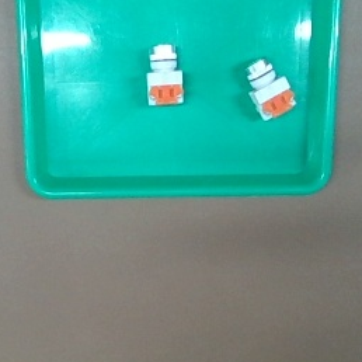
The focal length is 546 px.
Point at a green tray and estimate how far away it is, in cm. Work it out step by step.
Position in the image: (97, 146)
Edge pixels: (21, 79), (337, 73)
Size in the image = sqrt((337 - 21)^2 + (79 - 73)^2) = 316 px
Actual size ≈ 33.6 cm
Distance from the camera = focal length * actual size / size in the image = 546 * 33.6 / 316 = 58.1 cm
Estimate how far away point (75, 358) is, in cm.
67.6
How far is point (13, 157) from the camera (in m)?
0.621
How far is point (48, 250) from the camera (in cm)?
64.5
